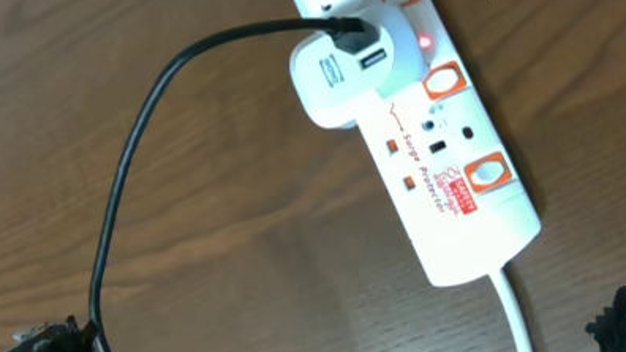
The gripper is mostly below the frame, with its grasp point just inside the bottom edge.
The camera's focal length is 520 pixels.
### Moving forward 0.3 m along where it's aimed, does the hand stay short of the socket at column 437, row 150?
nope

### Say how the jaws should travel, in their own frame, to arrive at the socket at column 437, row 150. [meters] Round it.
0.06 to the right, 0.04 down, 0.18 forward

